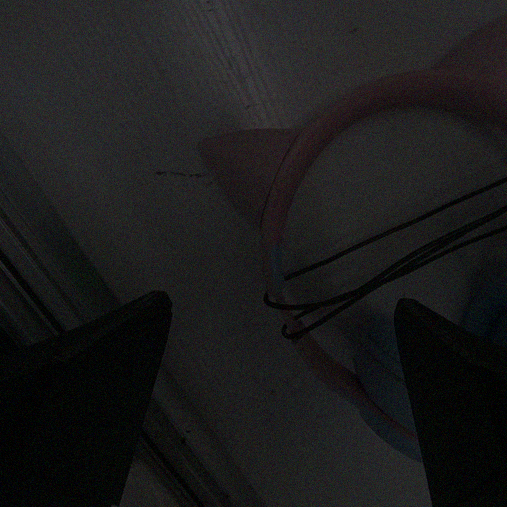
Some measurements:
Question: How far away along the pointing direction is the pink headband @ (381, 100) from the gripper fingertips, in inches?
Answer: around 4.0 in

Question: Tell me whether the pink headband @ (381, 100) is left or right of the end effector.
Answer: right

